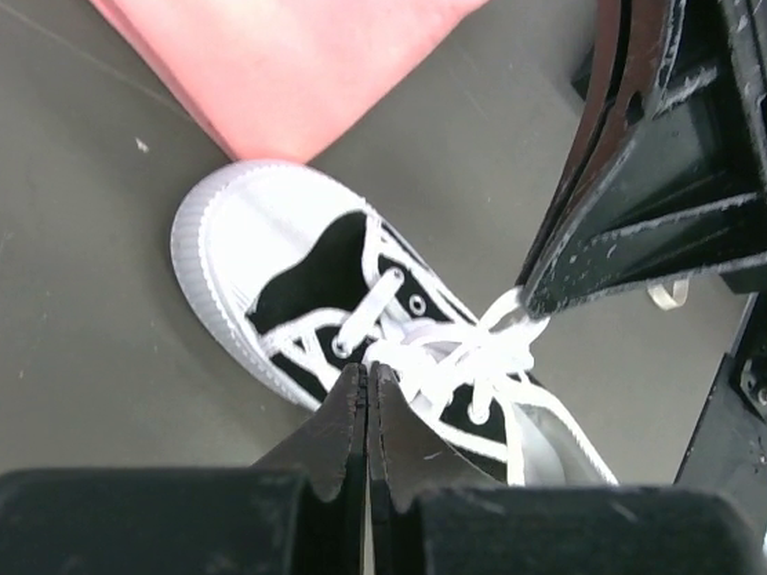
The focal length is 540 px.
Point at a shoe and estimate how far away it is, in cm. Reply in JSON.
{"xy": [294, 273], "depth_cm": 22.3}
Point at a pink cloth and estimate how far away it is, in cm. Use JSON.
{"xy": [276, 59], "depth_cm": 25.6}
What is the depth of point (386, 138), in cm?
30.2
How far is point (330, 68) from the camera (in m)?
0.270
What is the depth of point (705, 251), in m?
0.172
